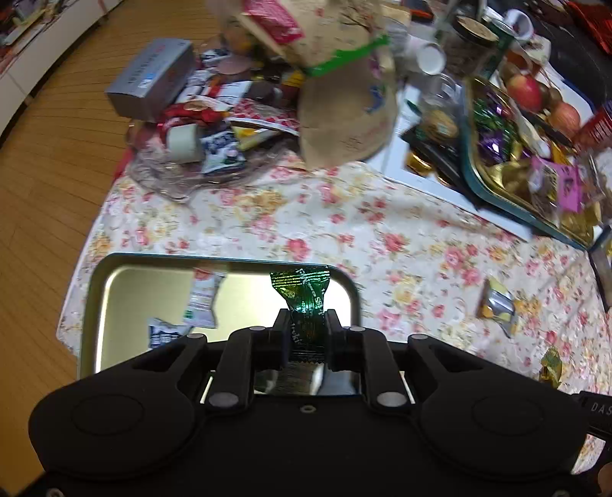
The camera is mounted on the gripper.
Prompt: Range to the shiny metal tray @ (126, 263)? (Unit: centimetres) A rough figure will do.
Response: About 29 centimetres.

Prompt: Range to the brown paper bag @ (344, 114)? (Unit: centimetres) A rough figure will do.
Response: About 28 centimetres.

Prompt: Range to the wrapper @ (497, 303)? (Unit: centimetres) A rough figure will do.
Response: About 27 centimetres.

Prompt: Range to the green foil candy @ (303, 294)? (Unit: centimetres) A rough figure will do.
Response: About 15 centimetres.

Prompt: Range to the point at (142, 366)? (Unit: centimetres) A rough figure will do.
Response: About 7 centimetres.

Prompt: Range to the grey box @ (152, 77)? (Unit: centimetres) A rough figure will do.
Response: About 27 centimetres.

